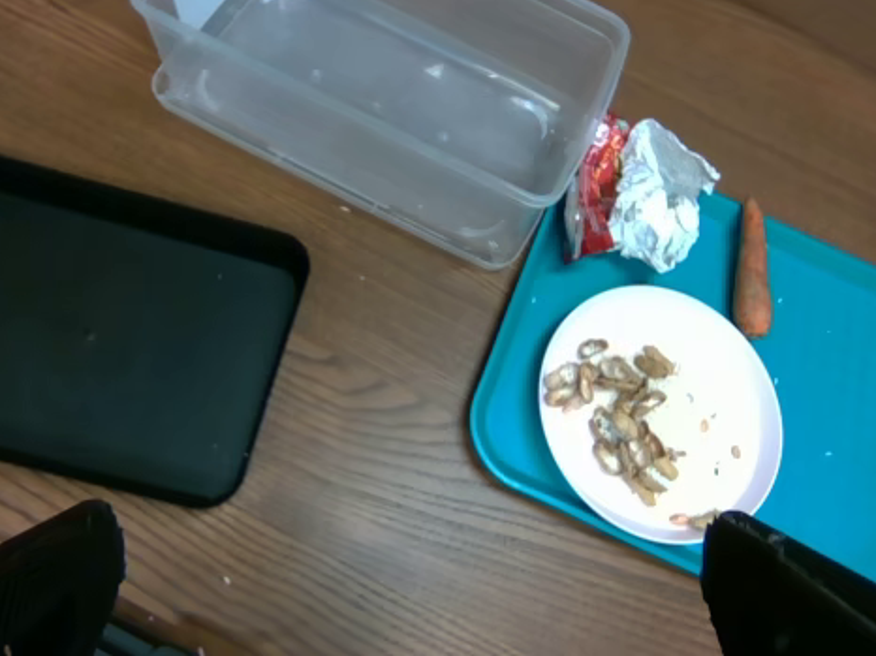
Q1. Sideways move to line up with the plate at [717, 420], please.
A: right: 22.4 cm B: left: 22.4 cm
A1. A

Q2. Is the gripper going to be short of the plate at [717, 420] even after moving 60 cm in the direction it points?
A: Yes B: No
A2. B

